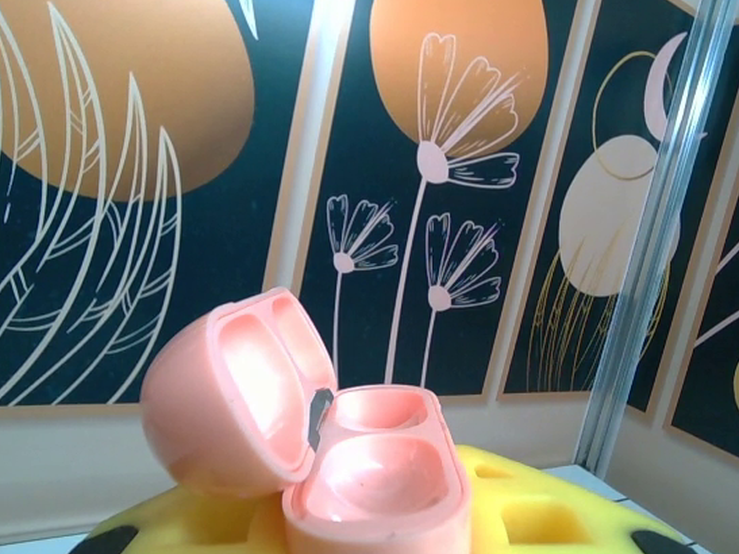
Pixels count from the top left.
[request] I'd like the distance from the camera to point column 122, row 433.
(1) 815 mm (2) 529 mm
[reply] (2) 529 mm
[request] I'd like the distance from the camera to point column 52, row 296.
(1) 2389 mm (2) 1391 mm (3) 810 mm (4) 472 mm
[reply] (4) 472 mm
[request] I'd like the distance from the camera to point column 273, row 266.
(1) 566 mm (2) 1125 mm (3) 798 mm (4) 402 mm
[reply] (1) 566 mm
